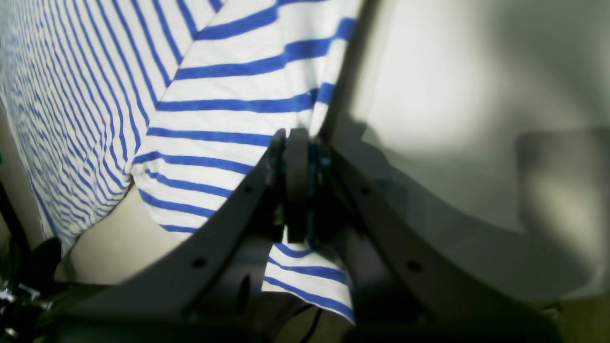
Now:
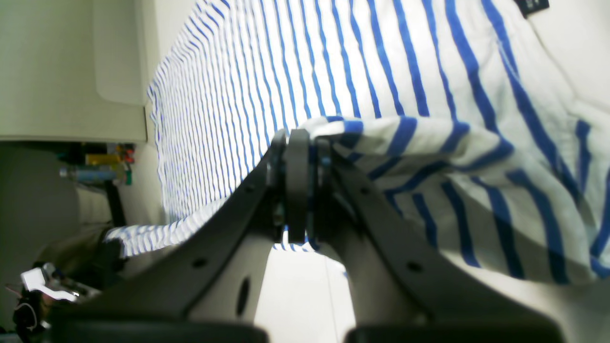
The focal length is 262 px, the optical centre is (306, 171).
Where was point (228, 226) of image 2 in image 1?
on the gripper
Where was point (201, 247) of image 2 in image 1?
on the gripper
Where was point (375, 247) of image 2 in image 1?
on the gripper
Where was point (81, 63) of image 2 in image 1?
out of view
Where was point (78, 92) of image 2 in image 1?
out of view
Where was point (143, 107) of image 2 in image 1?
out of view
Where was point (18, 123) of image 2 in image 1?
out of view
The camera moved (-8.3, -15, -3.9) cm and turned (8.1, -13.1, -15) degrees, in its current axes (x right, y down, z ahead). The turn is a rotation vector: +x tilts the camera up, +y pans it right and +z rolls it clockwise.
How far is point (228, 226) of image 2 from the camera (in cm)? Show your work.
Match in image 1: it moves with the camera, so can't triangulate
Estimated depth ≈ 7.0 cm
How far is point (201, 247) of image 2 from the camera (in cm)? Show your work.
Match in image 1: it moves with the camera, so can't triangulate
Estimated depth ≈ 6.3 cm
